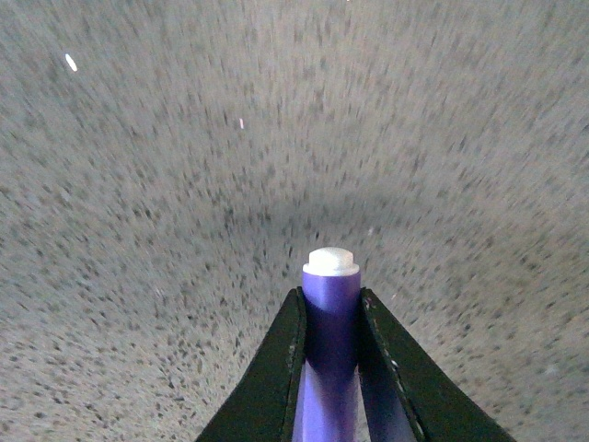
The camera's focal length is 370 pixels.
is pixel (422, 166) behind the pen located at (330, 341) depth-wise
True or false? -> True.
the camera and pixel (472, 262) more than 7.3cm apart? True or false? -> True.
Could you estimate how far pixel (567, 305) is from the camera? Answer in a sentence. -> I'd estimate 13.1cm.
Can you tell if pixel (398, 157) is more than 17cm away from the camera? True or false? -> False.
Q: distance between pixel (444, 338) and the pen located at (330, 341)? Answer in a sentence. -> I get 6.4cm.
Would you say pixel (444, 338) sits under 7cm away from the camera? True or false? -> False.
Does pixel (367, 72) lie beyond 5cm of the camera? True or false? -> True.
